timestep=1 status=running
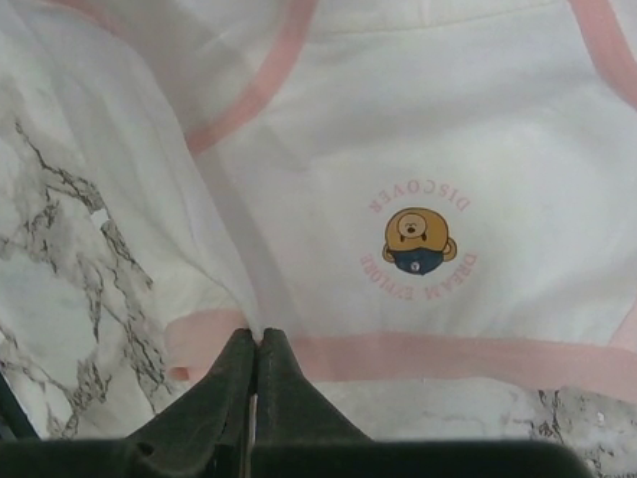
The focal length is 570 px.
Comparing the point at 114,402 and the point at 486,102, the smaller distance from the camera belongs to the point at 486,102.
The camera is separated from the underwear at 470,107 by 17.7 cm.
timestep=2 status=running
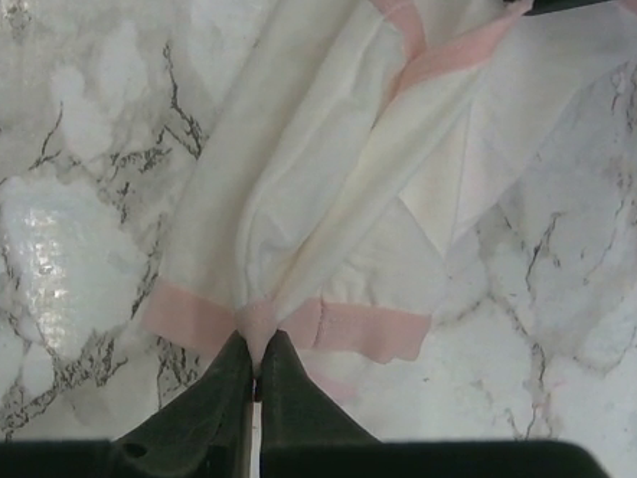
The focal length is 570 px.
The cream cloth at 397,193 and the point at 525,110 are 5.1 cm apart.
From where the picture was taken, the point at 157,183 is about 17.4 cm away.
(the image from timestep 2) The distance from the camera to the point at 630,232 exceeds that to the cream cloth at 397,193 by 7.4 cm.
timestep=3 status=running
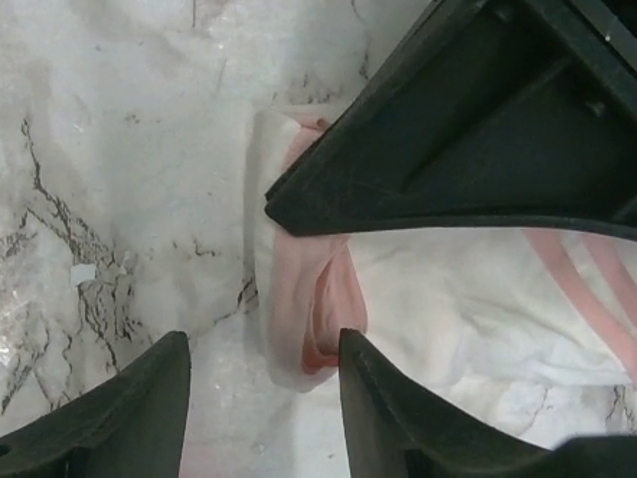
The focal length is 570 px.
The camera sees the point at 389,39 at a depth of 17.5 cm.
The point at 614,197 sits 14.1 cm from the camera.
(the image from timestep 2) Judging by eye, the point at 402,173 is 14.4 cm from the camera.
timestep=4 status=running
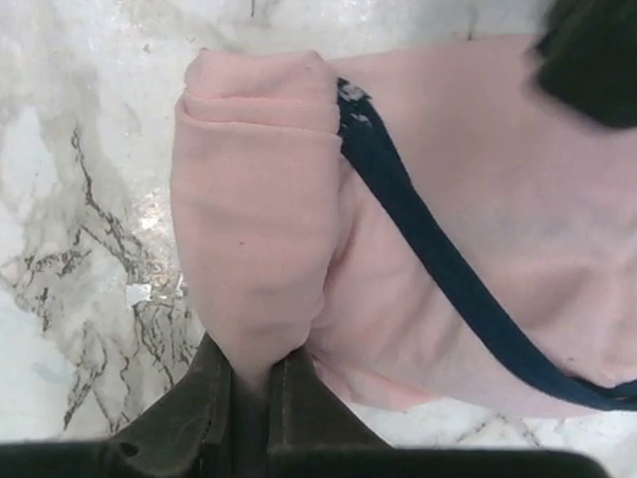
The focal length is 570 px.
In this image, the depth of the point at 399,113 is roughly 13.8 cm.
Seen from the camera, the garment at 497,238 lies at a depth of 14.2 cm.
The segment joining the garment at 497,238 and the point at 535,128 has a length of 2.7 cm.
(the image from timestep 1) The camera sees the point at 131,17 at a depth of 18.0 cm.
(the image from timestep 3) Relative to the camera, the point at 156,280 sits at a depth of 16.6 cm.
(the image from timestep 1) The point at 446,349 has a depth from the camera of 19.4 cm.
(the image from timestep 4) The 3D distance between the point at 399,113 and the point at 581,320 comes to 6.8 cm.
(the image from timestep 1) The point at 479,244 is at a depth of 18.5 cm.
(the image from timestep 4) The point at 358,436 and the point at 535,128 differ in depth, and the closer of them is the point at 358,436.
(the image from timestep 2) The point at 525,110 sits 16.6 cm from the camera.
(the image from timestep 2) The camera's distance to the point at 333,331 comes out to 15.5 cm.
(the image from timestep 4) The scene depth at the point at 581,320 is 14.3 cm.
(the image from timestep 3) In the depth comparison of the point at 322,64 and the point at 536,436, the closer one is the point at 322,64.
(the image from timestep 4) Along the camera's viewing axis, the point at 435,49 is 13.8 cm out.
